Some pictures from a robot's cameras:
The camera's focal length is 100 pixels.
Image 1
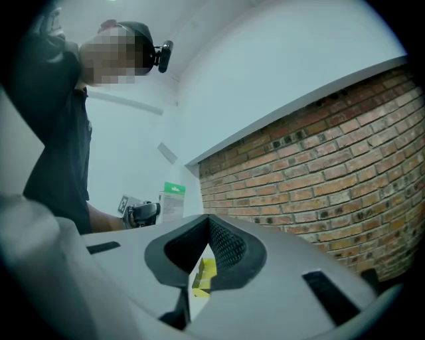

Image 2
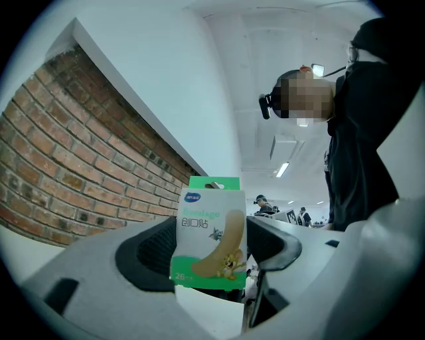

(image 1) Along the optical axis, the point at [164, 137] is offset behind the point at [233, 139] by 30.7 centimeters.
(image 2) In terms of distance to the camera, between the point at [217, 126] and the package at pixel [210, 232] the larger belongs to the point at [217, 126].
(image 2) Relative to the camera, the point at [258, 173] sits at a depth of 414.4 centimeters.
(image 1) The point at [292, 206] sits 41.6 centimeters from the camera.
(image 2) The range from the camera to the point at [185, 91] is 56.8 centimeters.
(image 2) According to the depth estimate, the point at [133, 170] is 45.1 centimeters from the camera.
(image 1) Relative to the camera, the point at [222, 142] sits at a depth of 64.1 centimeters.
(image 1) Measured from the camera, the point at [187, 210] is 84.8 centimeters away.
